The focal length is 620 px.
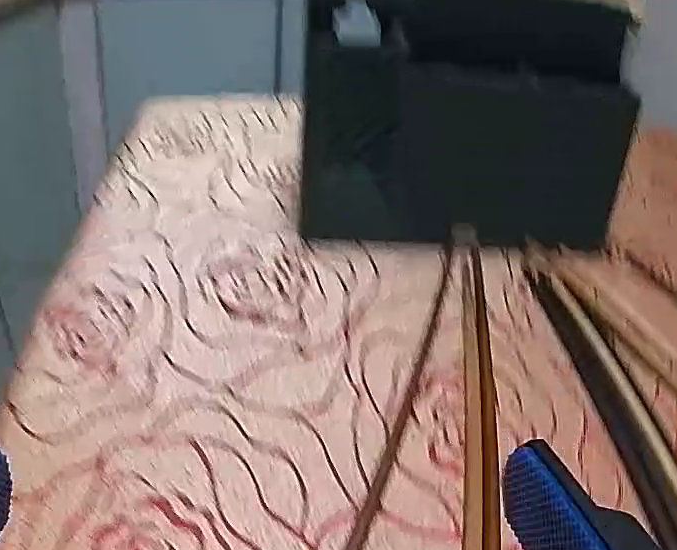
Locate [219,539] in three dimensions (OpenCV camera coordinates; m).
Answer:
(-0.041, 0.095, 0.205)

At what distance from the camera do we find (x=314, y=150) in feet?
1.16

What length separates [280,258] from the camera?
368 millimetres

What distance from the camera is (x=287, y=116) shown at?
0.58m

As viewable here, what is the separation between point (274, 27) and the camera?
44.67 inches

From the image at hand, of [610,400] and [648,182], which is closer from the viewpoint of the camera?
[610,400]

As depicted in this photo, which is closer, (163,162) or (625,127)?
(625,127)

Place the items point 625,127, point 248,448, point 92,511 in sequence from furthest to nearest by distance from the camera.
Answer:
point 625,127 → point 248,448 → point 92,511

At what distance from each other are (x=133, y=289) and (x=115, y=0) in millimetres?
984

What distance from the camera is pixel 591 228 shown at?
39.2 centimetres

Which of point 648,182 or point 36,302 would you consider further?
point 36,302

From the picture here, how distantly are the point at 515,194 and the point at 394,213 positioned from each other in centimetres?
7.8

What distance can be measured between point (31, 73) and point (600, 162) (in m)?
1.00

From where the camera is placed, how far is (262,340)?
302mm

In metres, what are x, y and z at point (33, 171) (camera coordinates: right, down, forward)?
(-0.567, -0.198, 1.047)

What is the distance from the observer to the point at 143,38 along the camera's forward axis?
1.13m

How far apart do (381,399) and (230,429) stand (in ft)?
0.23

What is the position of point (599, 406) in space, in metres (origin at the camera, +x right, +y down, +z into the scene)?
(0.129, 0.063, 0.278)

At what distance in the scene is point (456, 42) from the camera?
0.36 metres

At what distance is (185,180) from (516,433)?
30.6cm

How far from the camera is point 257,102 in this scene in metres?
0.62

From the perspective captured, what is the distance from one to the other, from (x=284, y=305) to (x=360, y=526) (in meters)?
0.14

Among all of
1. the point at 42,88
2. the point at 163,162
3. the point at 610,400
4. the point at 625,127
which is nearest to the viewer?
the point at 610,400
